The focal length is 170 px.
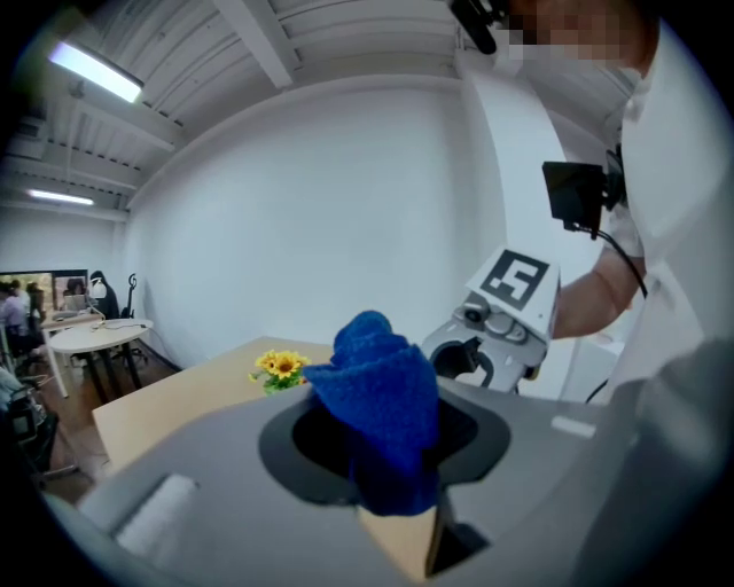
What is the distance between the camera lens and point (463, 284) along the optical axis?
31.77 inches

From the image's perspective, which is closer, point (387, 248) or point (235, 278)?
point (387, 248)

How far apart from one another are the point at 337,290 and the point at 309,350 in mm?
366

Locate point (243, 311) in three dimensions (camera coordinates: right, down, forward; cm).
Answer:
(-88.4, 14.5, 104.2)

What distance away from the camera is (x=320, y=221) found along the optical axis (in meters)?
0.89

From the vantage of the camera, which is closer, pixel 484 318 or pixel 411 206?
pixel 484 318

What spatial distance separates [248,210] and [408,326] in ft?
4.10

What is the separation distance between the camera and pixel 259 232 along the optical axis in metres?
0.95

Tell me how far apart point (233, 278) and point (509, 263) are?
1411 millimetres

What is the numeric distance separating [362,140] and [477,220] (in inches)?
30.41

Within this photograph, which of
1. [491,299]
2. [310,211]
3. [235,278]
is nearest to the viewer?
[491,299]

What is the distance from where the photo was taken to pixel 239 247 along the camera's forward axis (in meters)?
0.99

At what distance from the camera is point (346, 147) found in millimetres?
818

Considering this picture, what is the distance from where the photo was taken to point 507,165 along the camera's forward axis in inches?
19.85

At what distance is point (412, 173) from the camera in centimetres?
78.8

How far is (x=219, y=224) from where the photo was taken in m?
1.00

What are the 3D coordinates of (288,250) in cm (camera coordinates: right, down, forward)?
(-48.0, -23.4, 93.9)
